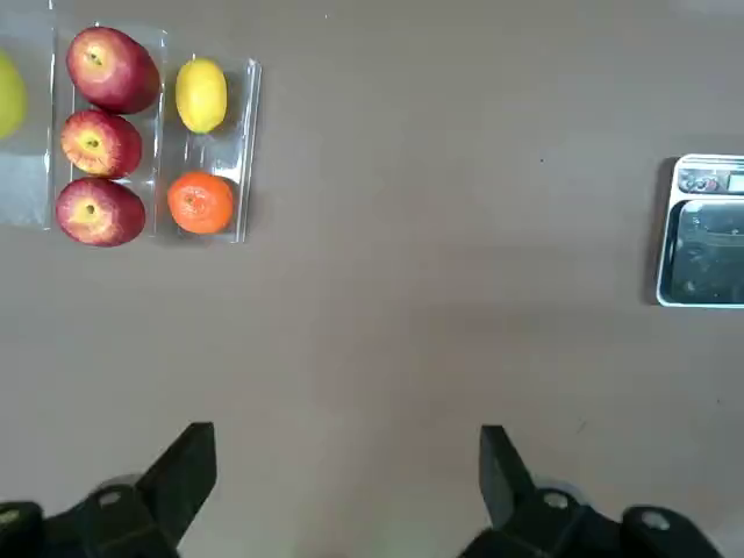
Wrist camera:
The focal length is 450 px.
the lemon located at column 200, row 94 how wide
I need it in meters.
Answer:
0.058 meters
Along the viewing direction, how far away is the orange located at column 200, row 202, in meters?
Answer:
0.524 meters
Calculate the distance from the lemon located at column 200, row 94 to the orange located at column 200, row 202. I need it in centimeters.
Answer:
12.0 centimeters
